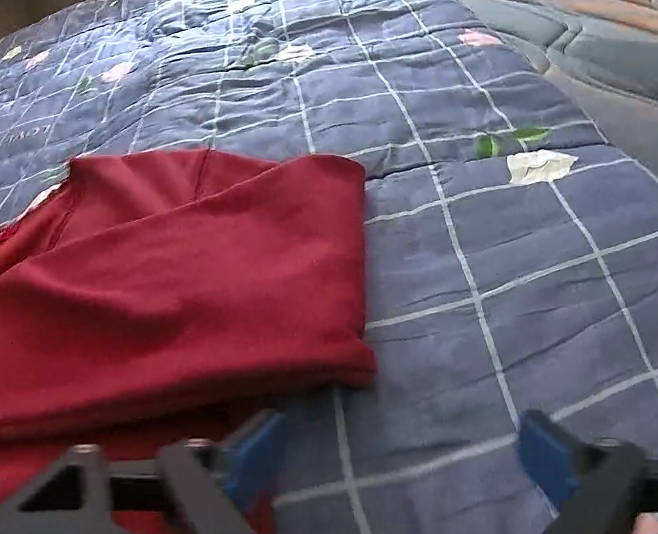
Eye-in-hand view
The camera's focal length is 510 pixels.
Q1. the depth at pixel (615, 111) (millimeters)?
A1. 398

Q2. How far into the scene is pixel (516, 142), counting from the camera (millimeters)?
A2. 309

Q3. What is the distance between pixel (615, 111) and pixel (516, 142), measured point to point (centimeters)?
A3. 17.6

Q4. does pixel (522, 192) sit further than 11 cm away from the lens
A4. yes

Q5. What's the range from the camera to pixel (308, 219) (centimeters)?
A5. 23.9

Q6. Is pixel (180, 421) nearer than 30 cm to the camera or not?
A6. yes

